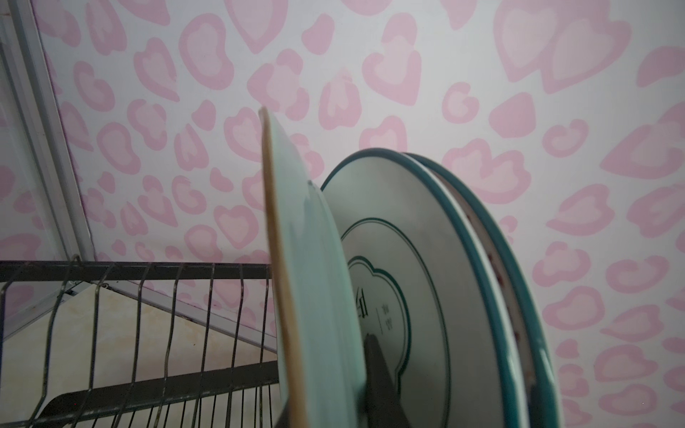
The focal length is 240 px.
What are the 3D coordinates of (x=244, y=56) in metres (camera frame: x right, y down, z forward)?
(-0.113, -0.174, 0.281)

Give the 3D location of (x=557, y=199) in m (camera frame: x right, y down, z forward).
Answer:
(0.257, -0.018, 0.282)

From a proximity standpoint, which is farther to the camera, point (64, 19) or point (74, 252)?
point (74, 252)

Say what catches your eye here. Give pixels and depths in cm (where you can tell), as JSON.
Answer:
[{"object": "pale blue-green plate", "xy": [307, 277]}, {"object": "emblem plate", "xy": [407, 259]}, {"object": "dish rack", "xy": [148, 266], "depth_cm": 19.8}]

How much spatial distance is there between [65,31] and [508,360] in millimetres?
524

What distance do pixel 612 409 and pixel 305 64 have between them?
665mm

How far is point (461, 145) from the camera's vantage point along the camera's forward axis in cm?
27.9

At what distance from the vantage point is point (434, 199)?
0.09 metres

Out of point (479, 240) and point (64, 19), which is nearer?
point (479, 240)

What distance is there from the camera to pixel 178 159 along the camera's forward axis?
34.8cm

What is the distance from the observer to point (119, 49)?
300 mm

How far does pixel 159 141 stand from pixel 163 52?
4.25 inches

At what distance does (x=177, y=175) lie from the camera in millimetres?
360

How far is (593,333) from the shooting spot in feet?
1.11

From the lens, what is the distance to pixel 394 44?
9.99 inches

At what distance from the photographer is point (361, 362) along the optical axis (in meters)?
0.08

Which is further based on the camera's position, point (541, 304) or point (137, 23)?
point (541, 304)

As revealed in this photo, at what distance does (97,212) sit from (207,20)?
1.212 ft
